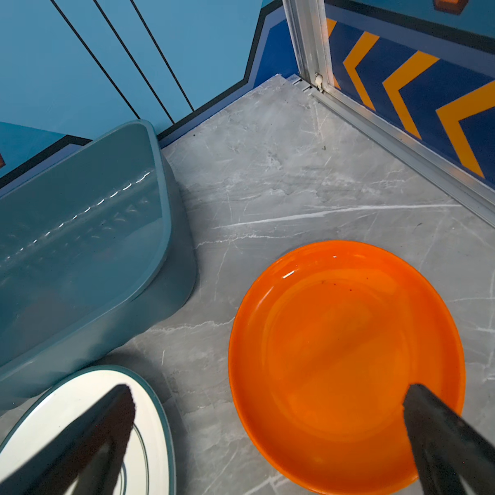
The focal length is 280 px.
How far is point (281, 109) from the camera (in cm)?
37.8
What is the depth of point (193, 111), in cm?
42.7
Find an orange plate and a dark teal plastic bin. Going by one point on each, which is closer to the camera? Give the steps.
Orange plate: at (343, 328), depth ≈ 20.1 cm
Dark teal plastic bin: at (68, 265), depth ≈ 34.4 cm
Comparison: 20.1 < 34.4
Closer: orange plate
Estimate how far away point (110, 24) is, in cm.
32.7
